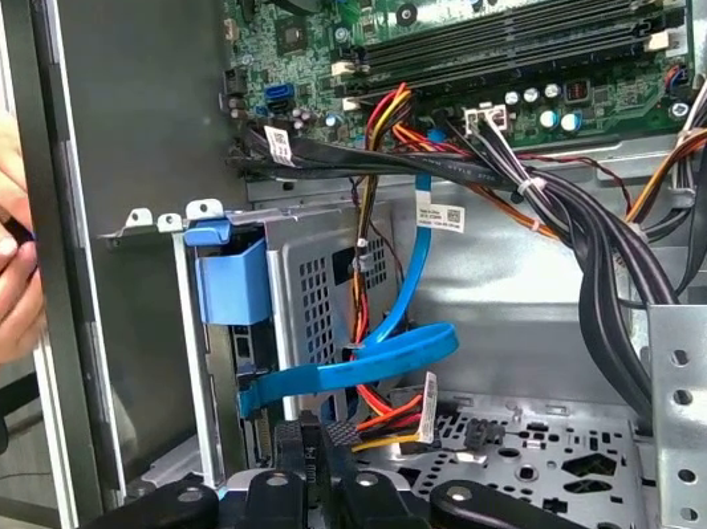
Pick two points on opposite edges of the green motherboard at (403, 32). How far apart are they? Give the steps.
Actual size ≈ 24.6 cm
Opposite edges: (226, 32), (690, 32)
Size in pixels = 690 − 226 = 464 px
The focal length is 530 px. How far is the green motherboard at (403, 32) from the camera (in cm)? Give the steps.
Depth = focal length × actual size / size in pixels = 530 × 24.6 / 464 = 28.1 cm
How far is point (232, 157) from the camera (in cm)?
30.9
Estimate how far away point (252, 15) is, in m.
0.33
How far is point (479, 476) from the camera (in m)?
0.24
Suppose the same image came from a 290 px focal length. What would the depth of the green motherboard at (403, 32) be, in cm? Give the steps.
Depth = focal length × actual size / size in pixels = 290 × 24.6 / 464 = 15.4 cm
